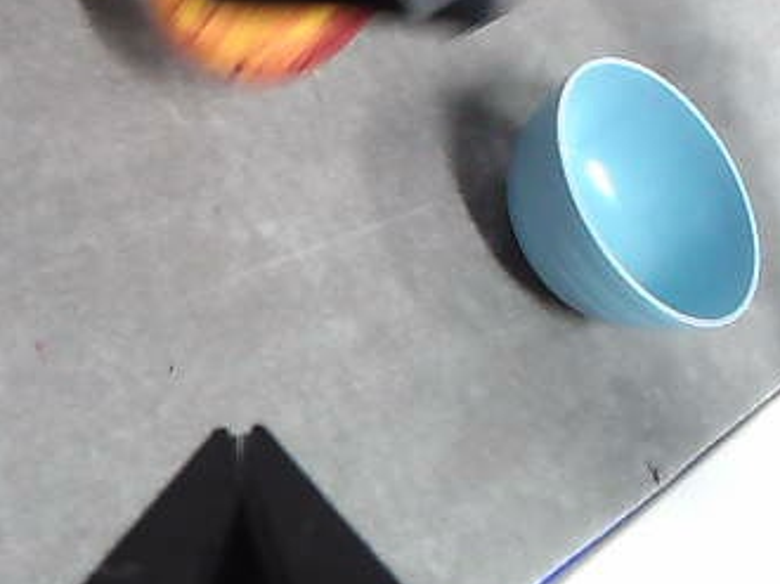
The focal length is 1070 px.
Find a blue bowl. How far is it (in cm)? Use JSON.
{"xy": [632, 218], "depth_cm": 50.7}
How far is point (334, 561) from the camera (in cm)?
8.9
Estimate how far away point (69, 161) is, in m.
0.363
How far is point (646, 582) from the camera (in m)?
0.431
